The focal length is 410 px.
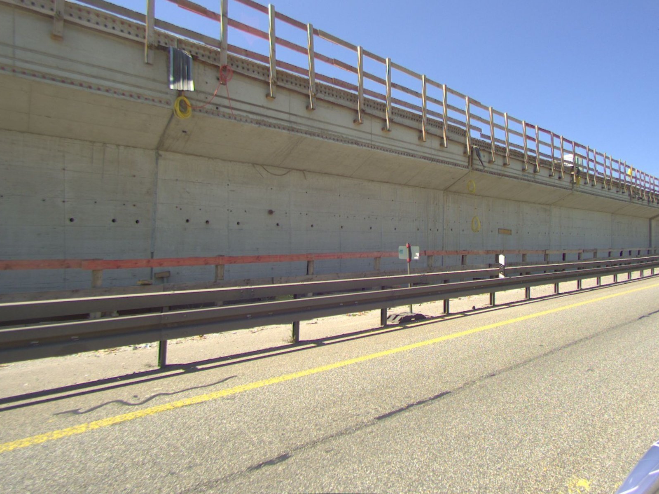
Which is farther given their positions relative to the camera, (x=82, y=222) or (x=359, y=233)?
(x=359, y=233)

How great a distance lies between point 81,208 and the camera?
7.88 metres

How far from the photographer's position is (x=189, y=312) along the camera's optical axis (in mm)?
7564

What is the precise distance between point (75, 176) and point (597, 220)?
2773 cm

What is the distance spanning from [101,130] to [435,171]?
32.1 ft

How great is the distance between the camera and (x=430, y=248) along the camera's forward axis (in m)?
14.6

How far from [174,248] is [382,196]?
675cm

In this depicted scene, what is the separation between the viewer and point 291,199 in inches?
429

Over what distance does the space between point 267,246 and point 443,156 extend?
21.9 feet

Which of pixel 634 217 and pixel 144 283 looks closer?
pixel 144 283

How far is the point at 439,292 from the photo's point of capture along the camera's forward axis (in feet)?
27.0

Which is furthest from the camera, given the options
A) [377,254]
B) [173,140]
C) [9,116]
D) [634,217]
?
[634,217]

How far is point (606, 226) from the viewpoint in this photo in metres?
26.3

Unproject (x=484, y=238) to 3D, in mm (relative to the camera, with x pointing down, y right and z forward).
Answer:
(-340, 6496, 16952)

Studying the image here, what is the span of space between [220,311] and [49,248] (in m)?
3.23

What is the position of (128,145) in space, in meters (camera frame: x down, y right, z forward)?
(-1.99, -4.07, 8.36)

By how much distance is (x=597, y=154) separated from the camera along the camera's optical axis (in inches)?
861

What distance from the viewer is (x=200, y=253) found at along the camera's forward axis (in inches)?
368

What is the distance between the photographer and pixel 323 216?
11549 millimetres

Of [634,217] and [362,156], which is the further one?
[634,217]

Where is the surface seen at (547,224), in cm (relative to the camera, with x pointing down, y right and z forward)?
(-114, 1121, 2078)

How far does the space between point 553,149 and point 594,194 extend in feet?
19.4

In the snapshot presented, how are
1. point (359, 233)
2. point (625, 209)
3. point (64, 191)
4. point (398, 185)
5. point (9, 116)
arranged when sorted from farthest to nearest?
point (625, 209), point (398, 185), point (359, 233), point (64, 191), point (9, 116)
